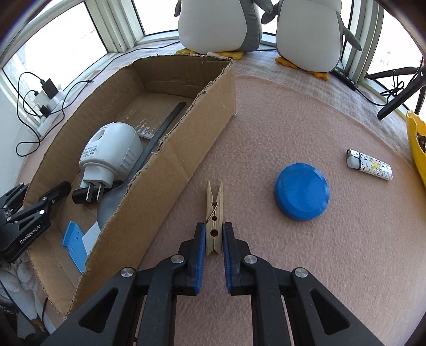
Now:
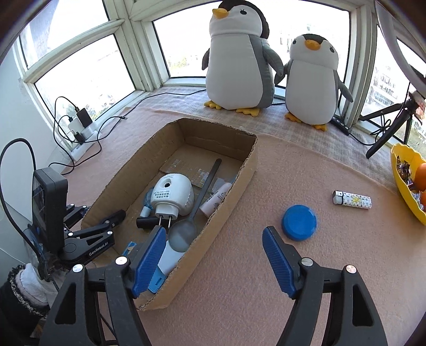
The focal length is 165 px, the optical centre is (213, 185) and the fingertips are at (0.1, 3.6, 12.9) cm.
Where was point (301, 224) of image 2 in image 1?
[304, 193]
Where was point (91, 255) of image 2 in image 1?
[23, 242]
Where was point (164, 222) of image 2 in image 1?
[95, 193]
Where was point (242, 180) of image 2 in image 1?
[203, 115]
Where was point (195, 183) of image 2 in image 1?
[146, 135]
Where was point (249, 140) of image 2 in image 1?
[221, 66]
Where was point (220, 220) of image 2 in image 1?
[165, 183]
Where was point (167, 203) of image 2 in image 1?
[93, 163]
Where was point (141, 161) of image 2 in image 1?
[85, 117]
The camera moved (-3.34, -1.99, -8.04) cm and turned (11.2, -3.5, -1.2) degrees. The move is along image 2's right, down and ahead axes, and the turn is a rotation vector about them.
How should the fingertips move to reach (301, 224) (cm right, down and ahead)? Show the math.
Match in image 1: (304, 193)
Lens distortion: too large to triangulate
Depth ~ 19.0 cm
Right of the camera ~ 11.4 cm
Down from the camera ~ 5.1 cm
From the fingertips = (right, down, depth) - fingertips = (11.4, 5.1, 19.0) - (0.1, 3.6, 12.9) = (11.3, 1.5, 6.1) cm
Between the fingers? no
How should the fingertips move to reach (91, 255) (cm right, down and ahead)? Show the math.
Match in image 1: (23, 242)
Lens distortion: too large to triangulate
Depth ~ 14.5 cm
Right of the camera ~ -14.7 cm
Down from the camera ~ 8.5 cm
From the fingertips = (right, down, depth) - fingertips = (-14.7, 8.5, 14.5) - (0.1, 3.6, 12.9) = (-14.8, 4.9, 1.6) cm
Between the fingers? no
